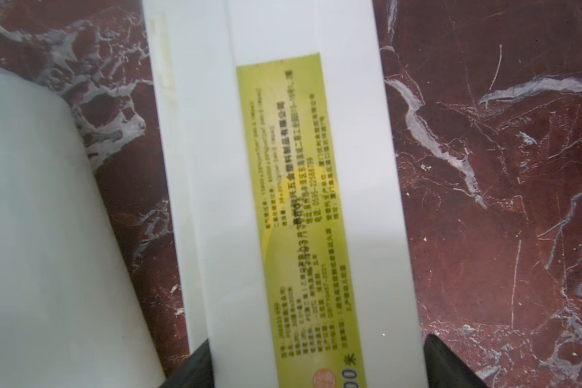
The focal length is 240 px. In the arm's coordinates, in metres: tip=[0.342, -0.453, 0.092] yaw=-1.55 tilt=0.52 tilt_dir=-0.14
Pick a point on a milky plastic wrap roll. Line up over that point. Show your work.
Milky plastic wrap roll: at (68, 365)
Spot straight below the gripper: (321, 344)
Gap right in the picture ≈ -0.114 m
Gap up in the picture ≈ -0.016 m
Picture right, in the arm's axes = (cos(yaw), sin(yaw)) = (cos(-1.55), sin(-1.55)) = (0.021, -1.000)
Picture up, in the arm's axes = (-sin(yaw), cos(yaw)) = (1.000, 0.021)
Move = gap right × picture right + gap up × picture up = -0.114 × (0.021, -1.000) + (-0.016) × (1.000, 0.021) = (-0.018, 0.114) m
New position = tip + move = (0.342, -0.453) + (-0.018, 0.114) = (0.324, -0.339) m
Distance to move = √((-0.018)² + 0.114²) = 0.115 m
Already lined up (within 0.02 m)? 0.115 ≥ 0.02, so no
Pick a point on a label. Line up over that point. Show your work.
Label: at (313, 320)
Spot straight below the gripper: (321, 344)
Gap right in the picture ≈ -0.004 m
Gap up in the picture ≈ 0.014 m
Picture right, in the arm's axes = (cos(yaw), sin(yaw)) = (cos(-1.55), sin(-1.55)) = (0.021, -1.000)
Picture up, in the arm's axes = (-sin(yaw), cos(yaw)) = (1.000, 0.021)
Move = gap right × picture right + gap up × picture up = -0.004 × (0.021, -1.000) + 0.014 × (1.000, 0.021) = (0.014, 0.004) m
New position = tip + move = (0.342, -0.453) + (0.014, 0.004) = (0.356, -0.449) m
Distance to move = √(0.014² + 0.004²) = 0.015 m
Already lined up (within 0.02 m)? 0.015 < 0.02, so yes
